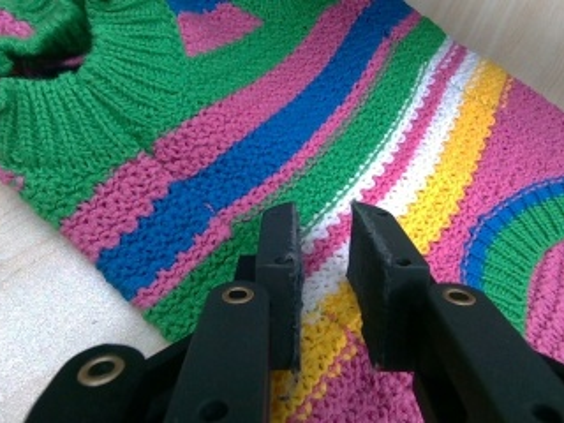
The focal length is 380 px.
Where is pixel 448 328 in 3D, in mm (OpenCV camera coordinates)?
(26, 18, 59)

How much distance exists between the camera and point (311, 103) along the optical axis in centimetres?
12.2

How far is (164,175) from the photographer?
9.4 cm

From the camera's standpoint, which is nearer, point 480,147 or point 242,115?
point 242,115

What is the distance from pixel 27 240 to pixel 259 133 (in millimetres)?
70

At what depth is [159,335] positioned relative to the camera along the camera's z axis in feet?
0.289

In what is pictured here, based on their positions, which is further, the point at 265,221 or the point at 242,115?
the point at 242,115

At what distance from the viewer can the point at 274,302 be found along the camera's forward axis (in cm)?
7.2

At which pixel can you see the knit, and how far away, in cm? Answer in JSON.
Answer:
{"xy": [446, 159], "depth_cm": 12.6}

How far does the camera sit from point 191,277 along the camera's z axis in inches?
3.45

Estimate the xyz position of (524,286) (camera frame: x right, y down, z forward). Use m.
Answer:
(0.069, 0.021, 0.106)

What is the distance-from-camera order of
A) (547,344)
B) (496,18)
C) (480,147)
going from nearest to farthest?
(547,344) < (480,147) < (496,18)

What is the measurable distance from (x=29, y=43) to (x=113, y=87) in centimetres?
2.3

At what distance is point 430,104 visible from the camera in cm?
13.8

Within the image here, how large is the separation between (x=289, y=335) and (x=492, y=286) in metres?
0.063

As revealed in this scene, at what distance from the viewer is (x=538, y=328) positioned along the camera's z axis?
0.101m

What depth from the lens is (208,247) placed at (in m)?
0.091

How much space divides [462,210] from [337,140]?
4.4 centimetres
